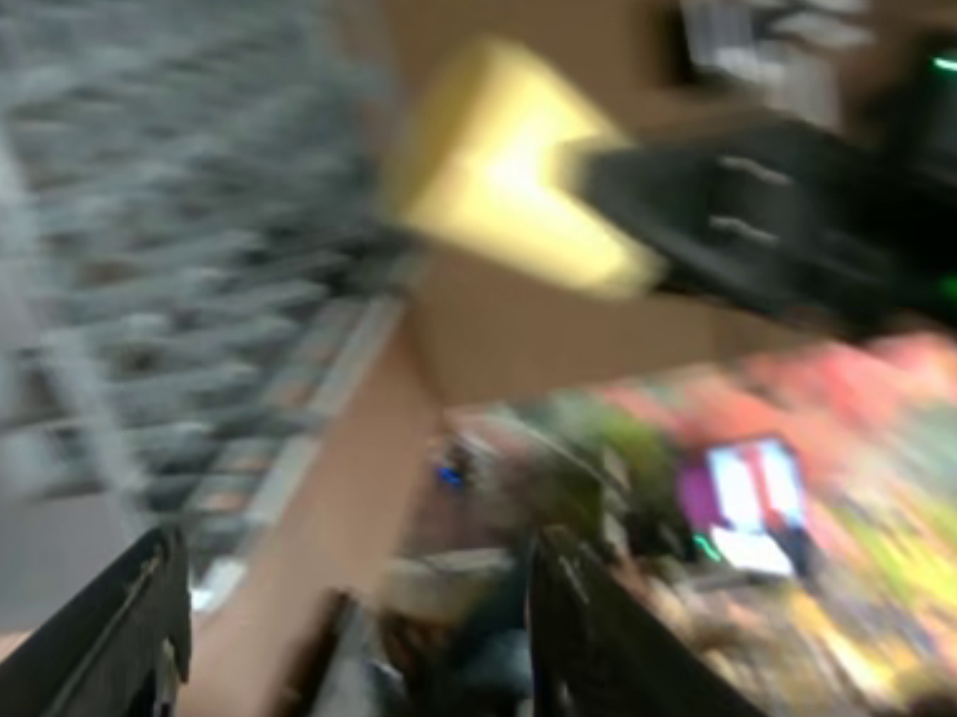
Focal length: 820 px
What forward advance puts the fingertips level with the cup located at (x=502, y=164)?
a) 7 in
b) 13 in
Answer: a
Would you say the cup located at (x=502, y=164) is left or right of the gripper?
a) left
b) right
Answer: b
